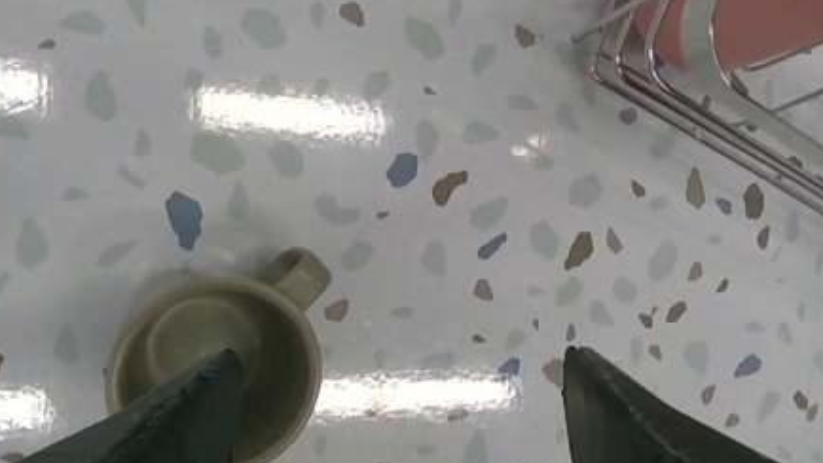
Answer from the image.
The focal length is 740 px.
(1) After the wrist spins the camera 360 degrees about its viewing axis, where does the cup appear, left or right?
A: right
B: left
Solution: B: left
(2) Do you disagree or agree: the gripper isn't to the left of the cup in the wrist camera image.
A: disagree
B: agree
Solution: B: agree
